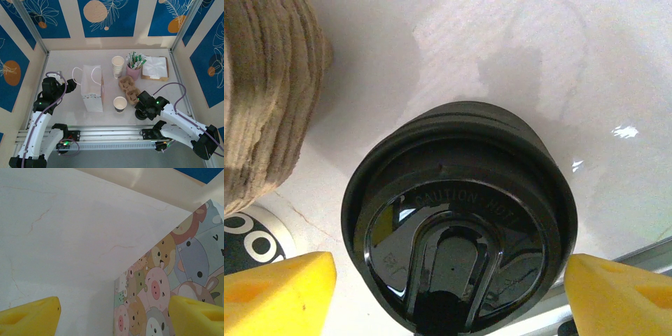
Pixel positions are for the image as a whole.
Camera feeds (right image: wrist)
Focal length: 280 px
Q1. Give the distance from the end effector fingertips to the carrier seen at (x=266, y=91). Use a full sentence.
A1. The straight-line distance between the gripper tips and the carrier seen at (x=266, y=91) is 80 millimeters.

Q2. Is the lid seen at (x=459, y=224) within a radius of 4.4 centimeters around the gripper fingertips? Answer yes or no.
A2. Yes.

